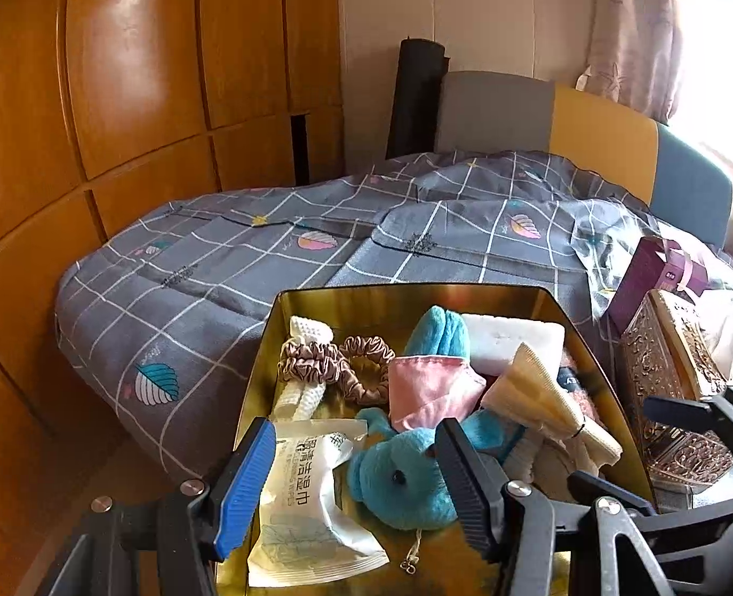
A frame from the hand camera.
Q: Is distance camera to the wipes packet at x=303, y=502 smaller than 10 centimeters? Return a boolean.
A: False
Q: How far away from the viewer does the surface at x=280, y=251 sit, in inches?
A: Depth: 19.5 inches.
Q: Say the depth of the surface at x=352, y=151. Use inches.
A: The surface at x=352, y=151 sits about 58.1 inches away.
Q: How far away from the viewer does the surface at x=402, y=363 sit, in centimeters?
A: I'd say 22.2 centimeters.
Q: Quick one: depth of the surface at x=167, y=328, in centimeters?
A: The surface at x=167, y=328 sits about 34.6 centimeters away.
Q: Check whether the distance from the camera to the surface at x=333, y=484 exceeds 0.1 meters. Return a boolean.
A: True
